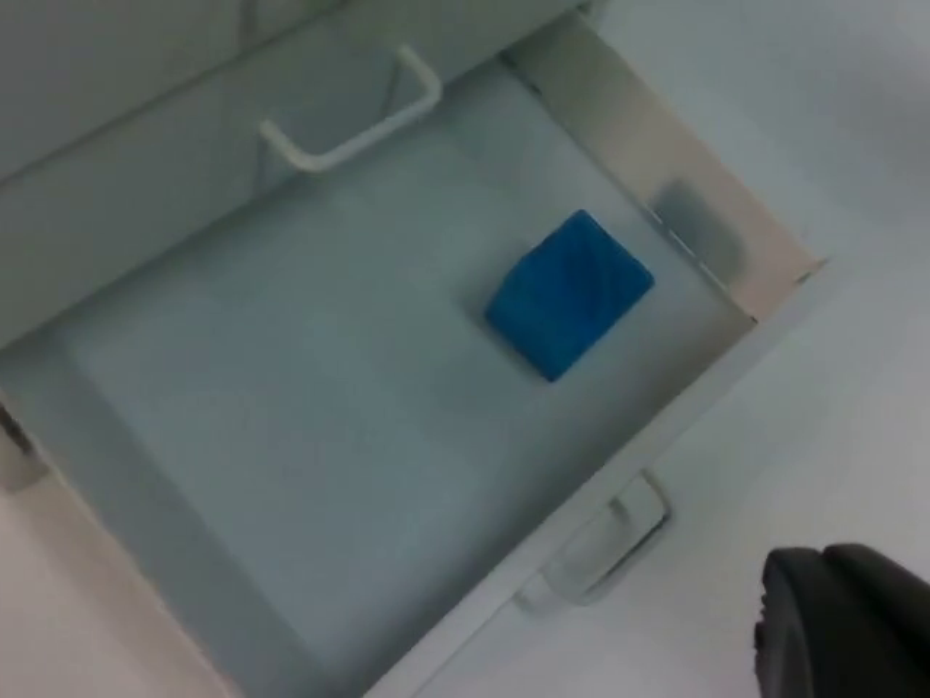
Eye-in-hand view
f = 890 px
Would you mind estimating how wide the blue block seen at 579,282 is (centimeters)? Digits only. -> 7.0
Work out which of the drawer handle seen at 311,163 and the blue block seen at 579,282 is closer to the camera. -> drawer handle
